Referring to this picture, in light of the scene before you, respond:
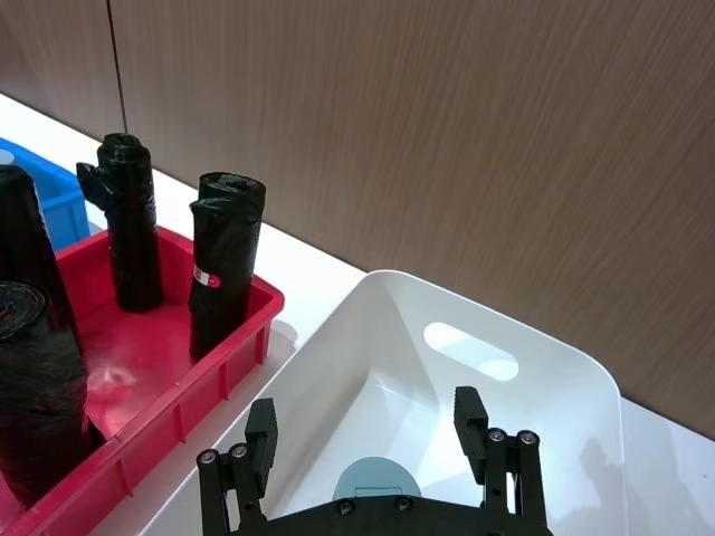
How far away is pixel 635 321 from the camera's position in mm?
407

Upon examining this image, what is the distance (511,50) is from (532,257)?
7.38 inches

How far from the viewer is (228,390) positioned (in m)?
0.354

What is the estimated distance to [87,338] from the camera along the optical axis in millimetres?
383

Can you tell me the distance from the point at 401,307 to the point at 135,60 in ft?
1.562

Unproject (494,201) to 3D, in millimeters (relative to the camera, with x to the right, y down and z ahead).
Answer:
(133, -64, 419)

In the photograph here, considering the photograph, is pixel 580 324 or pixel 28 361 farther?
pixel 580 324

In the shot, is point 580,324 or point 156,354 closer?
point 156,354

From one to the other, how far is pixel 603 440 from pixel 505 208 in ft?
0.718

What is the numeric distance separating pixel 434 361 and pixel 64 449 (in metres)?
0.264

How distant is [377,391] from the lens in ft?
1.311

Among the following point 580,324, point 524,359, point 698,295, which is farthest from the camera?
point 580,324

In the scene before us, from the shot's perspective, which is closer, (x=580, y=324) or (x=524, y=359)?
(x=524, y=359)

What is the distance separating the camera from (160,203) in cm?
57.0

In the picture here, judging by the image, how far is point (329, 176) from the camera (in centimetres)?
49.9

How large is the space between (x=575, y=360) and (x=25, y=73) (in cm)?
84.3

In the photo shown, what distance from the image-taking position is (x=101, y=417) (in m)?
0.333

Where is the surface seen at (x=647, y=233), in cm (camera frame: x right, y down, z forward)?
(24.6, -2.9, 36.7)

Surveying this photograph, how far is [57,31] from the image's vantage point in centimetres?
59.4

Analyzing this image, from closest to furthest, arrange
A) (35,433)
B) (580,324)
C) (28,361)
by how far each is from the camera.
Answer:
(28,361) → (35,433) → (580,324)

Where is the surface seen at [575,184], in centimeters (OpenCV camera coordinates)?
(19.0, -7.2, 37.7)

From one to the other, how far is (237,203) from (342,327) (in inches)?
4.61

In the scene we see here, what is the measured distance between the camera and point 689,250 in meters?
0.358
